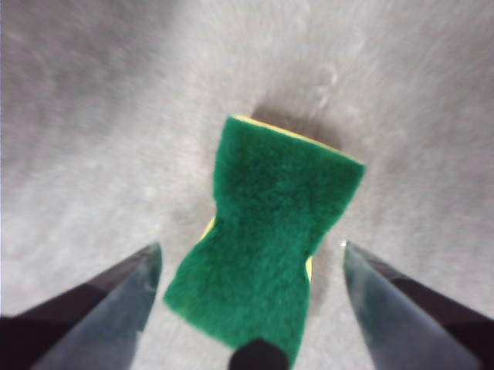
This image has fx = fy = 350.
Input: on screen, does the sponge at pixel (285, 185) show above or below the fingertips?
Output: above
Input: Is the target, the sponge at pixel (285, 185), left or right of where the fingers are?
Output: right
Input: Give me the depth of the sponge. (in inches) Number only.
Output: 6.2
